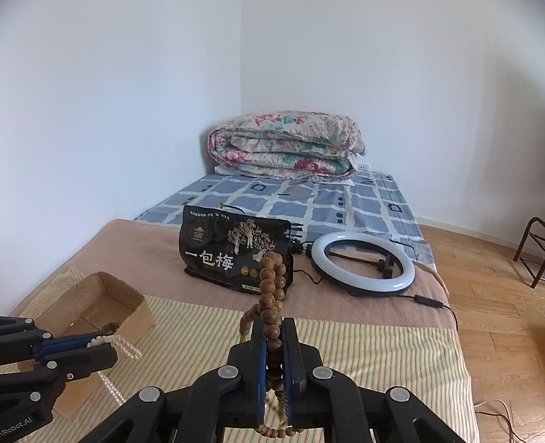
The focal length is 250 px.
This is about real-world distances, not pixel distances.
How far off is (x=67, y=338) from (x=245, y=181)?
1.084 meters

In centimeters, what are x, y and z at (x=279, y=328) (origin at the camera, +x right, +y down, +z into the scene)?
(0.3, 4.6, 10.2)

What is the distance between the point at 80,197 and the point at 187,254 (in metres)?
0.434

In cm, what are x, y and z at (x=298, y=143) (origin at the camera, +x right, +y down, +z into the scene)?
(11.7, -36.1, 112.8)

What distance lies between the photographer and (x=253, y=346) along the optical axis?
0.290 feet

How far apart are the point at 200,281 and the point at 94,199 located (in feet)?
1.567

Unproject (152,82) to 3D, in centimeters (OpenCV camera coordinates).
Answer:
(-45.0, -55.5, 78.9)

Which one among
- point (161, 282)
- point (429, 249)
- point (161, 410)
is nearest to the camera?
point (161, 410)

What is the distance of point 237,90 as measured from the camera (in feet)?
4.873

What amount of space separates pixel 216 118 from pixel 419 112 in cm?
121.6

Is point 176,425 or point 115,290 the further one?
point 115,290

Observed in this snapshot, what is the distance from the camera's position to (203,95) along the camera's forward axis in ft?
3.771

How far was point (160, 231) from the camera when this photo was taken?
69.0 centimetres

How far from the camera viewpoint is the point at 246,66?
1.448m

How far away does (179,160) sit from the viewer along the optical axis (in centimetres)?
106.8

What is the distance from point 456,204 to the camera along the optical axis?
1408 millimetres

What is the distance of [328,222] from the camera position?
0.804m

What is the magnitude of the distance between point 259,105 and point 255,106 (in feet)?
0.085

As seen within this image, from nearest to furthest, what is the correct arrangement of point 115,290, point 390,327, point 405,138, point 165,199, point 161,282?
point 390,327 < point 115,290 < point 161,282 < point 165,199 < point 405,138

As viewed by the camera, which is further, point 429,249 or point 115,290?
point 429,249

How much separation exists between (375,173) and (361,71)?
0.658 m

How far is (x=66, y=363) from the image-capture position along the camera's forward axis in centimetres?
9.4

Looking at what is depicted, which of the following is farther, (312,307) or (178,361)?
(312,307)
